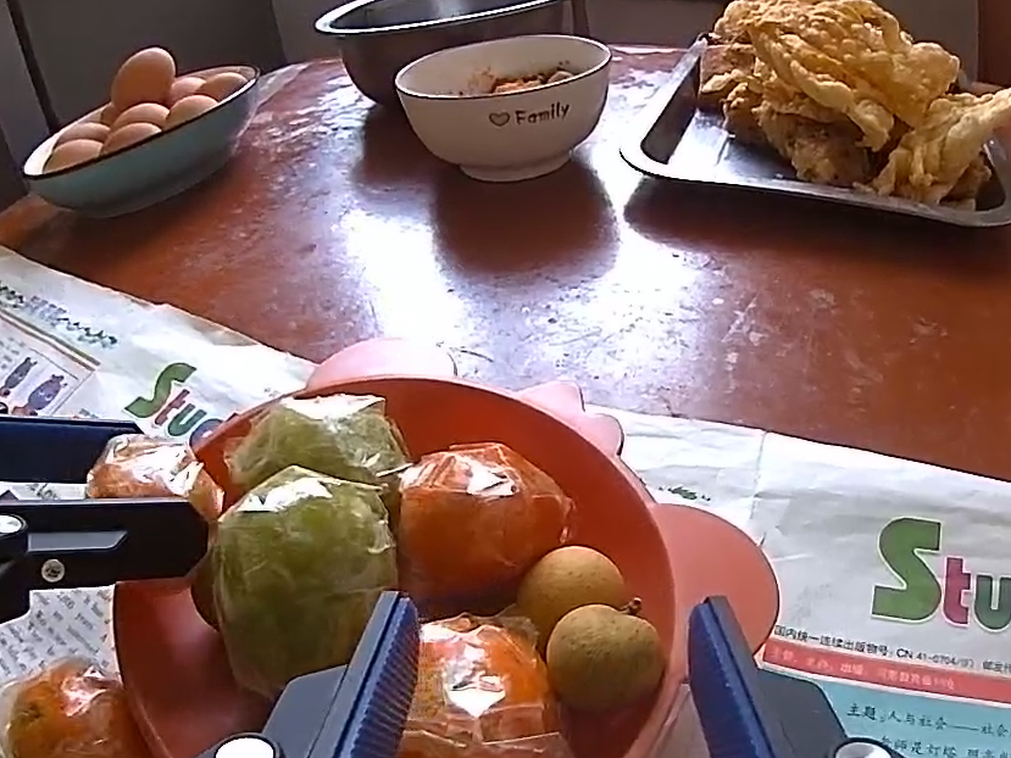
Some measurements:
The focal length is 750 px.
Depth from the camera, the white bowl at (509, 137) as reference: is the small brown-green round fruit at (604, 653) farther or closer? Closer
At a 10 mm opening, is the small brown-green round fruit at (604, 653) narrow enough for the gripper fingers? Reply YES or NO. NO
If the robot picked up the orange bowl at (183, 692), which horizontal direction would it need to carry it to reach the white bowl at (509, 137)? Right
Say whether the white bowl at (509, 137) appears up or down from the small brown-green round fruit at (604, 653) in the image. Up
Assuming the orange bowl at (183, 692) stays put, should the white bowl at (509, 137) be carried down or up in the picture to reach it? Down
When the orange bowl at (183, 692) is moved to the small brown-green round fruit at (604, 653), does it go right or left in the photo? Right
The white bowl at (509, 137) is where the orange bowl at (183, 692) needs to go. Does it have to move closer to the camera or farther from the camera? Farther
